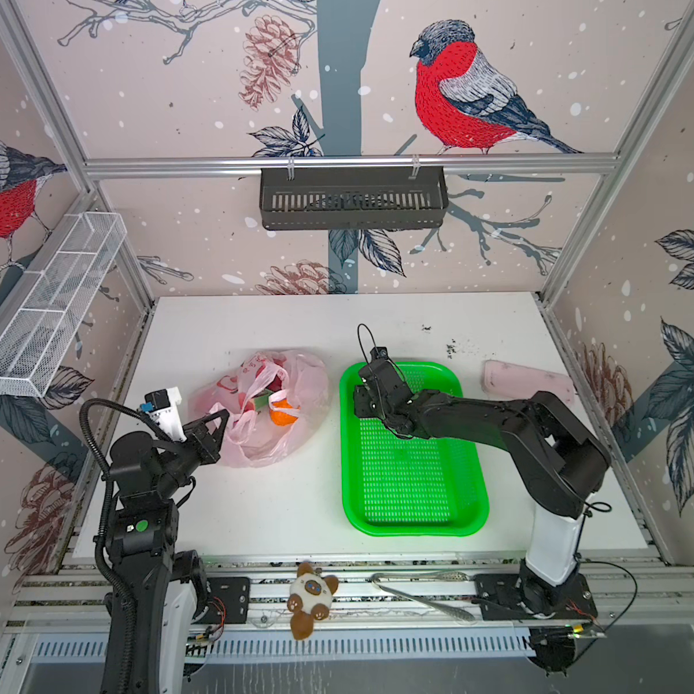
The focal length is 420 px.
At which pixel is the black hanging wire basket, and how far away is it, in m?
(291, 198), 0.974 m
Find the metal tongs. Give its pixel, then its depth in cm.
(453, 576), 77.1 cm
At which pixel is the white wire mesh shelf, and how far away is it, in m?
(76, 265), 0.889 m
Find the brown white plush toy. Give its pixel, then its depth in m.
(312, 593), 0.725 m
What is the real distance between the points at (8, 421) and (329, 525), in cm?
62.6
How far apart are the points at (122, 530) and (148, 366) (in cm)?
60.1
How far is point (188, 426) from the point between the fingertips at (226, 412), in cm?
8.6
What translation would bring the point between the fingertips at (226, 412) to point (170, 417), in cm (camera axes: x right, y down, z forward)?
-6.7, -1.0, -9.2
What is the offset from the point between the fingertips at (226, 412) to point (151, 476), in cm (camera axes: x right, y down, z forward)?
-6.4, 5.7, -17.4
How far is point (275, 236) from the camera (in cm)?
115.0
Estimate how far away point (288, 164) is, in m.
0.94
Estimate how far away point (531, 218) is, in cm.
110.1
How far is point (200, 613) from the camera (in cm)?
71.1
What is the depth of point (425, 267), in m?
1.23
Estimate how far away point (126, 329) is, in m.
1.21
